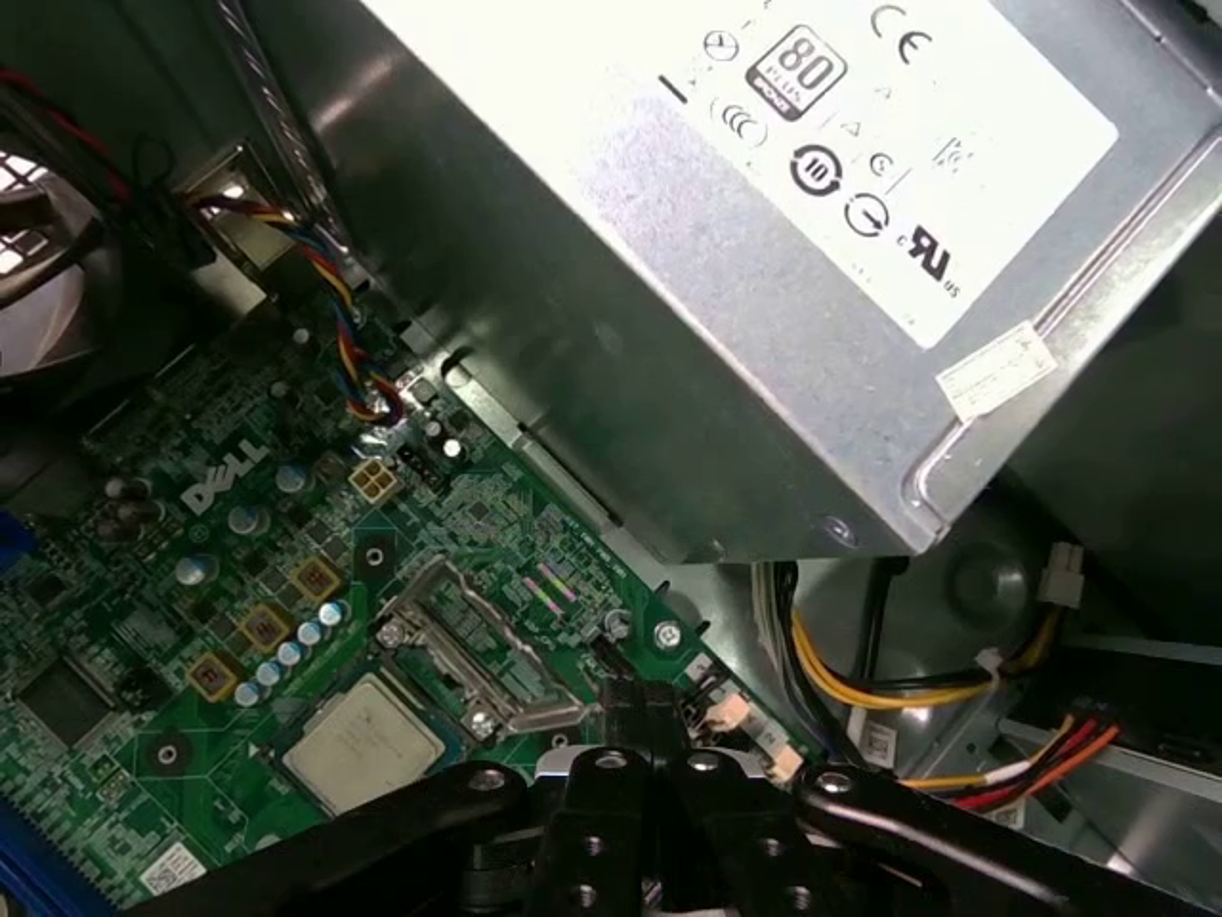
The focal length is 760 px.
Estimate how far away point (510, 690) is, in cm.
21.8
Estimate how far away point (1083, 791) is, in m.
0.22
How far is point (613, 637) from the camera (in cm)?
21.9
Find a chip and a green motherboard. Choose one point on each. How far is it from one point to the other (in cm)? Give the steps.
Chip: at (62, 698), depth ≈ 20.0 cm
Green motherboard: at (308, 610), depth ≈ 21.2 cm
Difference across the image ≈ 6.5 cm
Depth difference = 21.2 − 20.0 = 1.2 cm
Total distance = √(difference across the image² + depth difference²) = √(6.5² + 1.2²) = 6.6 cm
